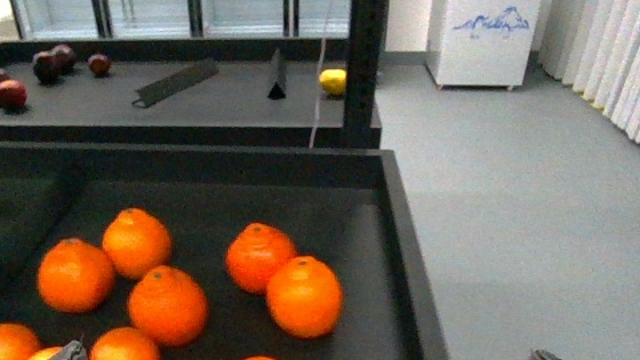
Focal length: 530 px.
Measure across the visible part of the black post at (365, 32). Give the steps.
True size ≈ 6.2 cm
Edge pixels: (349, 31), (383, 35)
Size in pixels = sqrt((383 - 349)^2 + (35 - 31)^2) = 34 px
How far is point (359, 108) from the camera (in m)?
1.027
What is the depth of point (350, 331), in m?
0.689
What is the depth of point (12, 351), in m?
0.581
